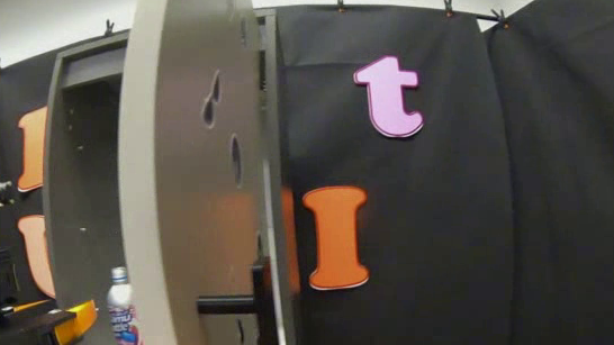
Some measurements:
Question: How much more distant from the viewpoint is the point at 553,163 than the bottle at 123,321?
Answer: 9.7 cm

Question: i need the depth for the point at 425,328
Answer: 26.5 cm

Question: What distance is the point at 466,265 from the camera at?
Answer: 27.4 cm

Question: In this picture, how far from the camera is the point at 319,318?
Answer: 26.6 cm

